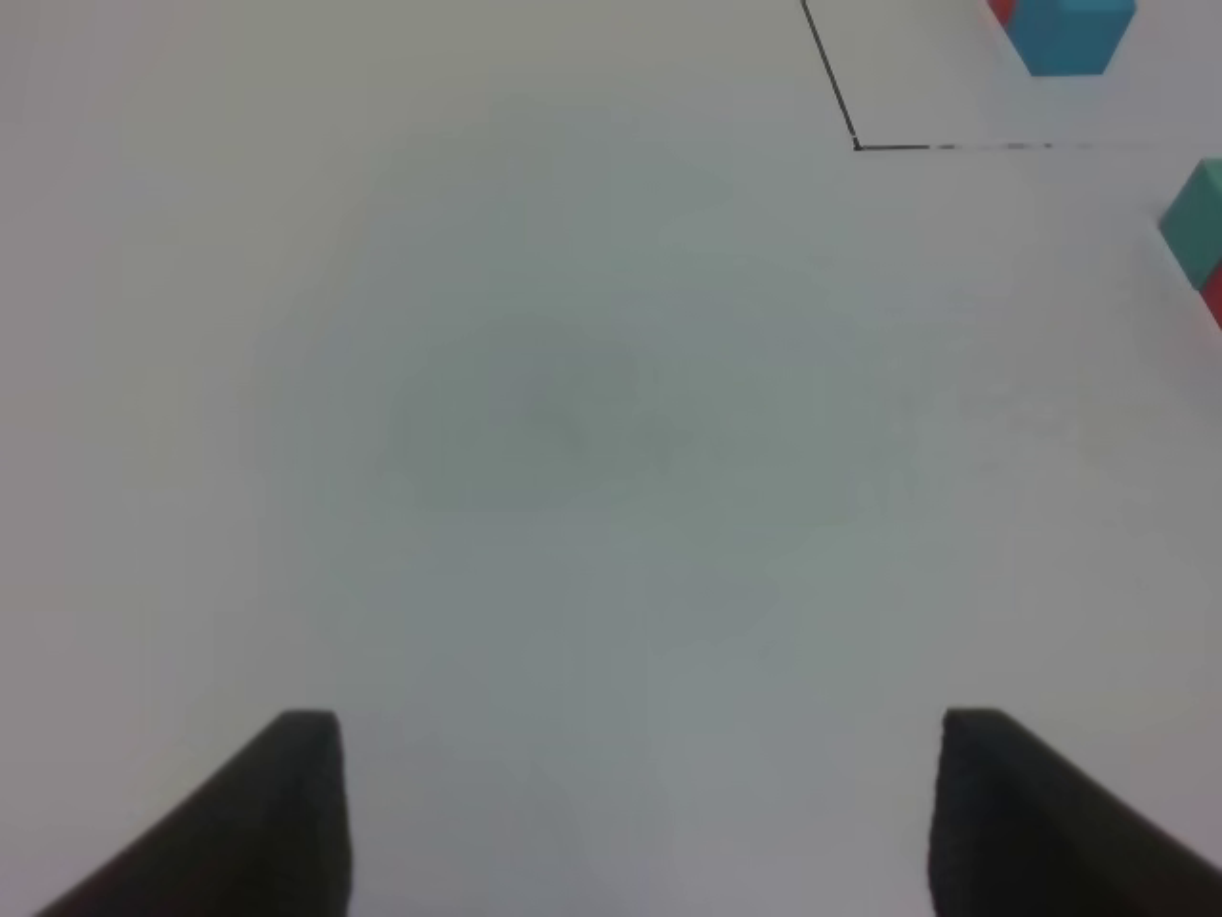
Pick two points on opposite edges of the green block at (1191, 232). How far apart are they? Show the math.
True size: about 4.6 cm
Edge pixels: (1191, 174), (1191, 283)
Size in the image = 283 - 174 = 109 px
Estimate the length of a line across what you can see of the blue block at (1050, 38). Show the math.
True size: about 5.1 cm
Edge pixels: (1011, 38), (1119, 38)
Size in the image = 1119 - 1011 = 108 px
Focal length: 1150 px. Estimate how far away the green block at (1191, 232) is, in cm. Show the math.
Depth = focal length * true size / size in the image = 1150 * 4.6 / 109 = 48.5 cm
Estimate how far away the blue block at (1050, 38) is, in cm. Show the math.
Depth = focal length * true size / size in the image = 1150 * 5.1 / 108 = 54.3 cm
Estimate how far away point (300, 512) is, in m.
0.40
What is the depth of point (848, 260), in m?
0.50
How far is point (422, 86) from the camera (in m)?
0.54
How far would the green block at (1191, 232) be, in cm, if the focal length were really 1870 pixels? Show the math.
Depth = focal length * true size / size in the image = 1870 * 4.6 / 109 = 78.9 cm
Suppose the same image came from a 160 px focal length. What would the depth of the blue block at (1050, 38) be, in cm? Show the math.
Depth = focal length * true size / size in the image = 160 * 5.1 / 108 = 7.6 cm
